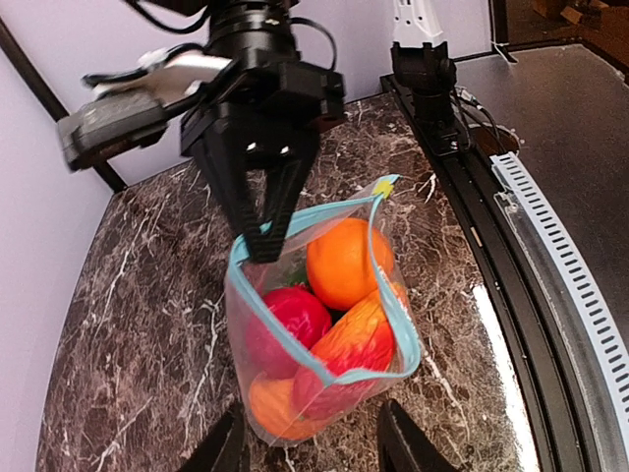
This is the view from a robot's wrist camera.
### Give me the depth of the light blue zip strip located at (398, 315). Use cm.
21.3 cm.

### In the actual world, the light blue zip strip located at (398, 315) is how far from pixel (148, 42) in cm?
69.8 cm.

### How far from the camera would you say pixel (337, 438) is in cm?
28.5 cm.

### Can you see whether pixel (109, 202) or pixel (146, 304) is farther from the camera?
Pixel (109, 202).

